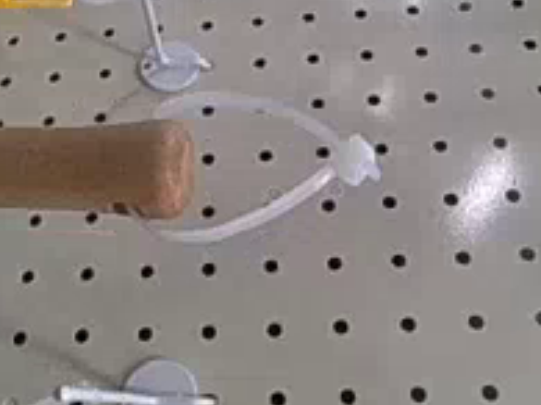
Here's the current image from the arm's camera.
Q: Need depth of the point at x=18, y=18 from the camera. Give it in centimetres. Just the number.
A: 34.6
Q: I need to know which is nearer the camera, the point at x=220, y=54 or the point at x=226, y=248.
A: point at x=226, y=248
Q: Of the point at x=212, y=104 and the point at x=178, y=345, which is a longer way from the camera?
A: point at x=212, y=104
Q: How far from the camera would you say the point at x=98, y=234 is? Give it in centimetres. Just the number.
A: 28.8
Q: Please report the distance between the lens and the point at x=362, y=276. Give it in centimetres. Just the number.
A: 27.8
